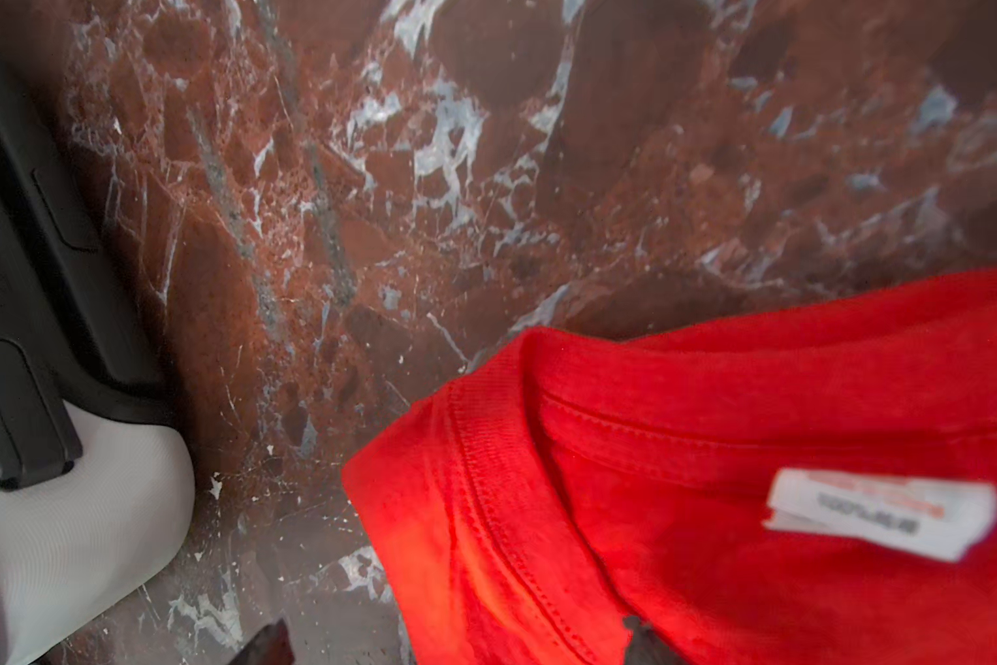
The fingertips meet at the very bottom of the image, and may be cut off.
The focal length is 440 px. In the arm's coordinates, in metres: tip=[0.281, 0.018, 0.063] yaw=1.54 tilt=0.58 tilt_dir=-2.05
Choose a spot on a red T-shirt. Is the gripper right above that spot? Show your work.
Red T-shirt: at (559, 495)
Going straight down, the gripper lands at: (510, 556)
Error right in the image ≈ 0.010 m
Error up in the image ≈ 0.017 m
Image right, in the arm's axes = (cos(yaw), sin(yaw)) = (cos(1.54), sin(1.54)) = (0.031, 1.000)
Image up, in the arm's axes = (-sin(yaw), cos(yaw)) = (-1.000, 0.031)
Move = error right × image right + error up × image up = 0.010 × (0.031, 1.000) + 0.017 × (-1.000, 0.031) = (-0.017, 0.011) m
New position = tip + move = (0.281, 0.018) + (-0.017, 0.011) = (0.264, 0.029) m
Length of the move = √((-0.017)² + 0.011²) = 0.02025 m
Lined up (within 0.02 m)? 0.02025 ≥ 0.02, so no
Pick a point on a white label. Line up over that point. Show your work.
White label: at (924, 517)
Going straight down, the gripper lands at: (510, 556)
Error right in the image ≈ 0.082 m
Error up in the image ≈ 0.030 m
Image right, in the arm's axes = (cos(yaw), sin(yaw)) = (cos(1.54), sin(1.54)) = (0.031, 1.000)
Image up, in the arm's axes = (-sin(yaw), cos(yaw)) = (-1.000, 0.031)
Move = error right × image right + error up × image up = 0.082 × (0.031, 1.000) + 0.030 × (-1.000, 0.031) = (-0.027, 0.083) m
New position = tip + move = (0.281, 0.018) + (-0.027, 0.083) = (0.254, 0.101) m
Length of the move = √((-0.027)² + 0.083²) = 0.087 m
Lined up before moving (within 0.02 m)? 0.087 ≥ 0.02, so no
